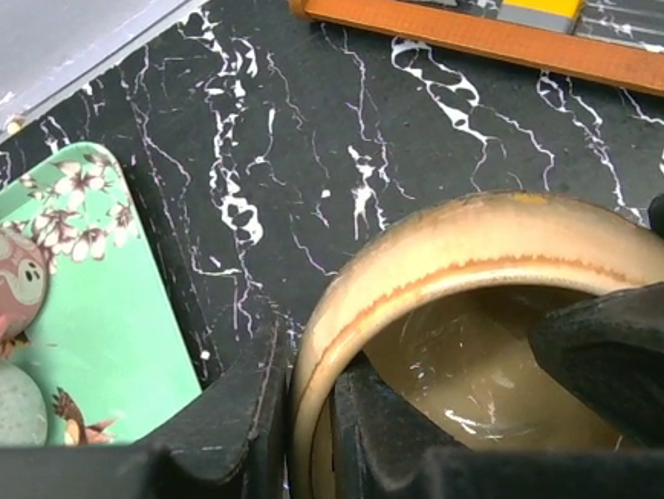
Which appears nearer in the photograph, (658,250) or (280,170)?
(658,250)

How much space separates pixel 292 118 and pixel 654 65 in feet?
0.73

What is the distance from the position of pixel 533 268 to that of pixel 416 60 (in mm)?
331

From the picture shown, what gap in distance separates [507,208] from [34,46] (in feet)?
1.60

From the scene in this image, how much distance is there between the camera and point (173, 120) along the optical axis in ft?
1.50

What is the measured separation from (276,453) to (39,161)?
48.6 centimetres

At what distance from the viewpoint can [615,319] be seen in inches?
3.56

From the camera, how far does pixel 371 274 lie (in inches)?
4.49

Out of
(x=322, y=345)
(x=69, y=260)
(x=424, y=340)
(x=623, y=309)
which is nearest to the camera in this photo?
(x=623, y=309)

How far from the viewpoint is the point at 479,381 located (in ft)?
0.53

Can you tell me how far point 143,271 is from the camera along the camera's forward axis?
43.2 centimetres

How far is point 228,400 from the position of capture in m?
0.09

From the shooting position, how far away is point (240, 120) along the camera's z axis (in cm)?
43.8

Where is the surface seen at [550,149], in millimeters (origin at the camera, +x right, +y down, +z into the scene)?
(130, -60, 362)

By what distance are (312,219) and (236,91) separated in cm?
12.1

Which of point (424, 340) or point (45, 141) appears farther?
point (45, 141)

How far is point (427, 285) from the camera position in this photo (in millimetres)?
102

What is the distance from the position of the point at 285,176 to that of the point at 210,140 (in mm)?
70

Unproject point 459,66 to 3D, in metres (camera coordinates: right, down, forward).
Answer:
(0.082, -0.118, 0.392)

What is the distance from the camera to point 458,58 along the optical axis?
393 mm

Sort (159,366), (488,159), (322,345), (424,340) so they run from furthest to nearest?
(159,366)
(488,159)
(424,340)
(322,345)

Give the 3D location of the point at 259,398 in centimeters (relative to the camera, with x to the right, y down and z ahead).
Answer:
(-1.2, 2.4, 9.5)
